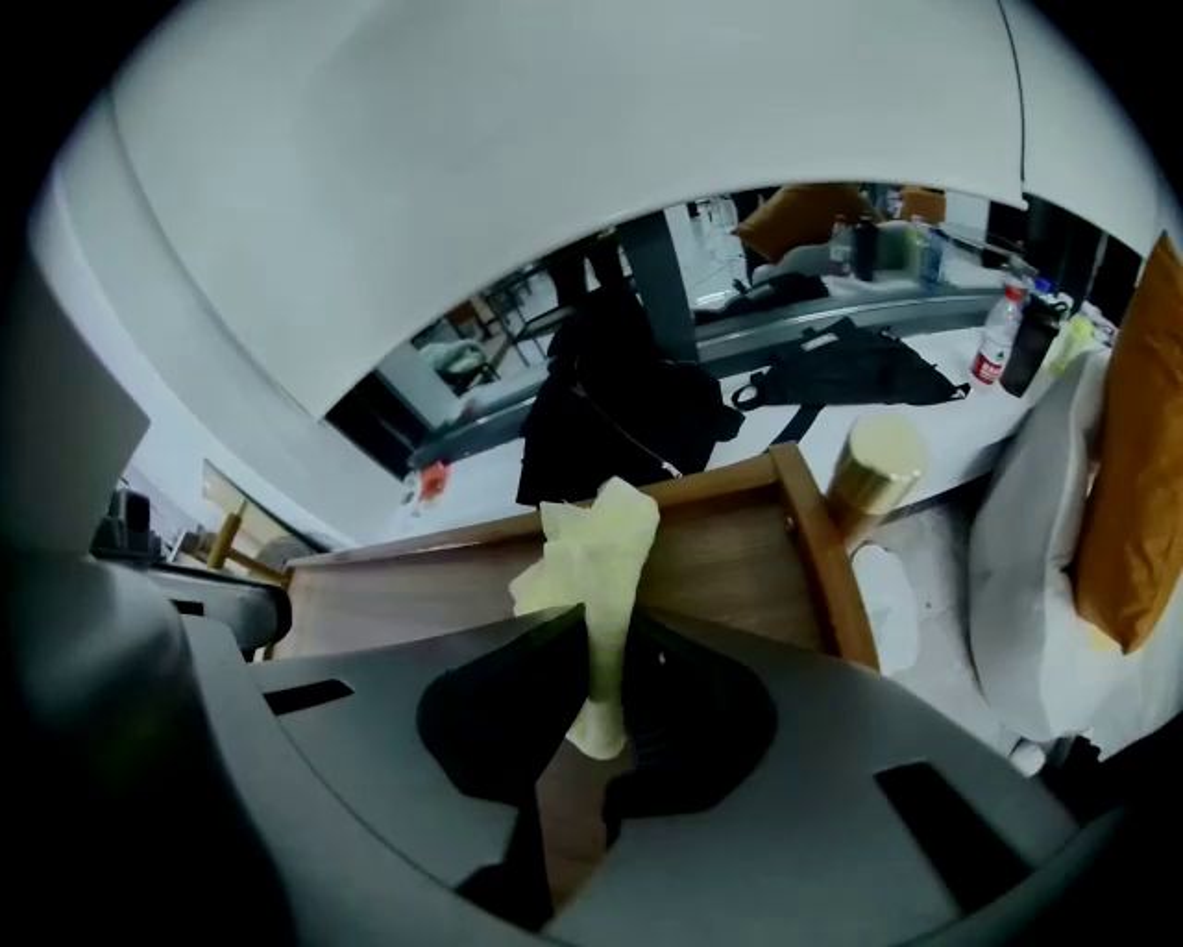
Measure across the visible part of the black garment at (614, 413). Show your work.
True span ~ 39.4 cm
Edges: (523, 503), (669, 360)
Span in the image = sqrt((669 - 523)**2 + (503 - 360)**2) = 204 px
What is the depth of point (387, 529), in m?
0.731
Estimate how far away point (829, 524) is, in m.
0.080
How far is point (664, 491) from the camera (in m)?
0.115
